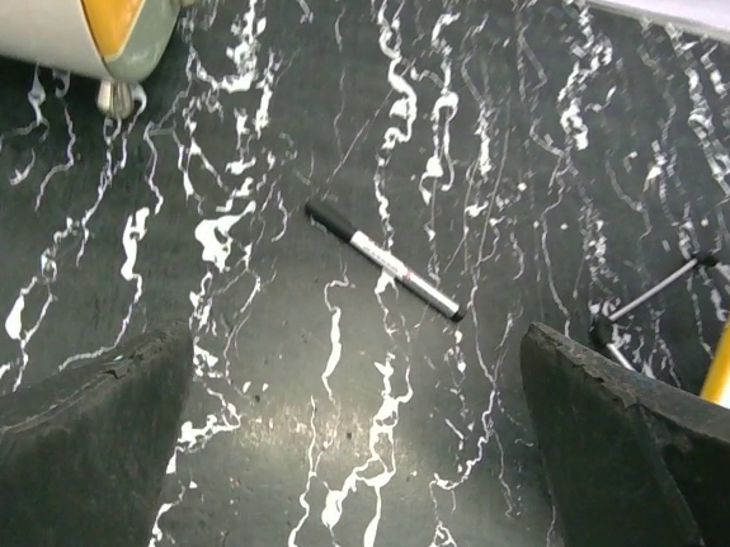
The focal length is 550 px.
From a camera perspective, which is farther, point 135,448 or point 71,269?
point 71,269

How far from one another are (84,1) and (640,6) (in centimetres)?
59.0

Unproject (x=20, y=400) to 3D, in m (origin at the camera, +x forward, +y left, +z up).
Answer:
(0.090, 0.057, -0.021)

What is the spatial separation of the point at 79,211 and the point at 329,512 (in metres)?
0.254

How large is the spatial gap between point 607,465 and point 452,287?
1.049 ft

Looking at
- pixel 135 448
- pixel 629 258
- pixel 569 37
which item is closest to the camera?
pixel 135 448

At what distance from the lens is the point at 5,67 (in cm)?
39.1

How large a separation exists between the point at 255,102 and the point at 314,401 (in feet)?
0.781

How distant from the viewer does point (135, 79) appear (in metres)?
0.358

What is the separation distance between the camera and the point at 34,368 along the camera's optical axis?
0.323 m

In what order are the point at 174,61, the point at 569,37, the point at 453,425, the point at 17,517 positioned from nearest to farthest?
the point at 17,517
the point at 453,425
the point at 174,61
the point at 569,37

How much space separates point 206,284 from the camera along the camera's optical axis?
368 millimetres

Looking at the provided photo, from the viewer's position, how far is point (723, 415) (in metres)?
0.084

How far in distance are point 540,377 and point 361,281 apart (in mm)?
270

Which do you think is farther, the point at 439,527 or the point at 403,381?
the point at 403,381

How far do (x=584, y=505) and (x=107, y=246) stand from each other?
338 mm

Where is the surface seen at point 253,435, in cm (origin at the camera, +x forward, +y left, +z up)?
(33.9, 6.9, -10.0)

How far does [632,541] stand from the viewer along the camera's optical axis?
3.46 inches

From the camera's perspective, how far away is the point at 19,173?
364mm

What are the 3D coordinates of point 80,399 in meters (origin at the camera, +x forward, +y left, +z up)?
(0.090, 0.047, -0.021)

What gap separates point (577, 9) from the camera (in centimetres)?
58.2

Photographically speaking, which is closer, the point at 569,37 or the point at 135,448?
the point at 135,448

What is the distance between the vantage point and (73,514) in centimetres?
8.7
